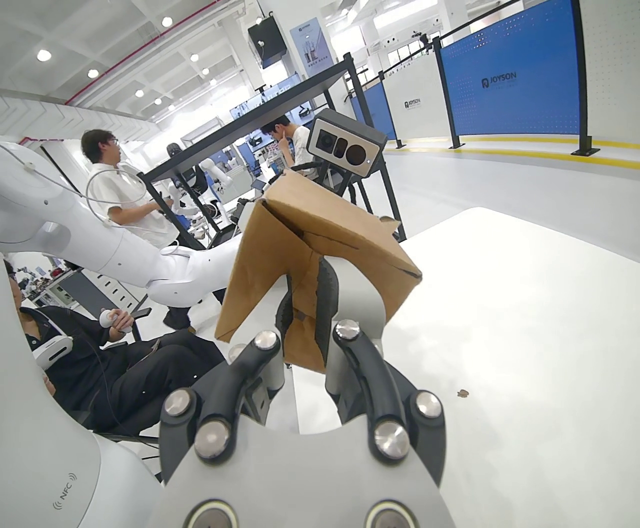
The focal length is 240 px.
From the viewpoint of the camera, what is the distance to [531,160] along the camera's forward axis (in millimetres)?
1417

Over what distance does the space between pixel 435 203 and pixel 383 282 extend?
5.326 ft

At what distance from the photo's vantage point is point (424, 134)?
7.602 feet

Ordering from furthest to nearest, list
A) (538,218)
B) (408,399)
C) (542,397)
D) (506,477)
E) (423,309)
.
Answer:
1. (538,218)
2. (423,309)
3. (542,397)
4. (506,477)
5. (408,399)

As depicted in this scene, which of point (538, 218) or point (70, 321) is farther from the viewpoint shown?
point (538, 218)

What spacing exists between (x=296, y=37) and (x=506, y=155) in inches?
107.41

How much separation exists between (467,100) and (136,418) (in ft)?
8.819

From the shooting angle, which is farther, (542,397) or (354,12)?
(354,12)

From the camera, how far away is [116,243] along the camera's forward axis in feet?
1.253

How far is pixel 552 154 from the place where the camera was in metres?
1.338

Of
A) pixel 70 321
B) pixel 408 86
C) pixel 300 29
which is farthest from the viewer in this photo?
pixel 300 29

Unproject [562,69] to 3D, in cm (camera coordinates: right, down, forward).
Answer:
(134.9, -104.5, 118.9)

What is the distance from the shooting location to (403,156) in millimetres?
2465

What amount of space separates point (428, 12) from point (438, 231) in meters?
6.546

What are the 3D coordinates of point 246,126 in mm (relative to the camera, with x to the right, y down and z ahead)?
(-237, -432, 787)

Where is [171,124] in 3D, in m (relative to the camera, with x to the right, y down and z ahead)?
(-2.845, -2.575, 4.559)

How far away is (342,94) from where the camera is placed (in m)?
3.078

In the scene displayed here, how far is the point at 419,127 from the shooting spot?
2336 mm

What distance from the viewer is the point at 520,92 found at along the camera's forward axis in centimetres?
145.0

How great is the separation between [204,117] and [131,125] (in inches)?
54.65

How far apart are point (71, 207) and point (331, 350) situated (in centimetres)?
44.8

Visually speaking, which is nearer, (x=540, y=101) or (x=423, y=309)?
(x=423, y=309)

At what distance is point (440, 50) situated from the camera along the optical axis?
5.982ft
